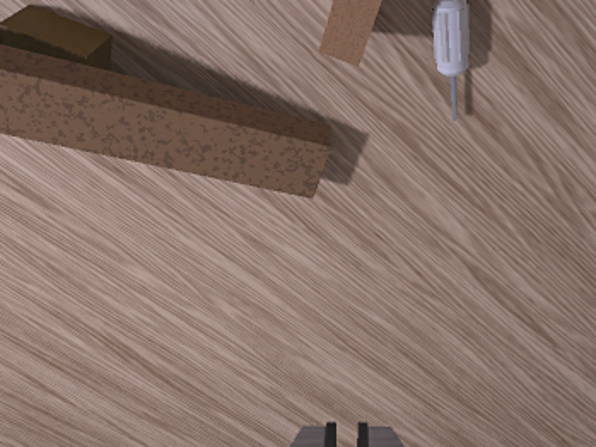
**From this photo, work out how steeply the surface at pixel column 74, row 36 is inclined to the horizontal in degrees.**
roughly 90 deg

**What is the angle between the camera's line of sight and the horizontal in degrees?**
roughly 50 deg

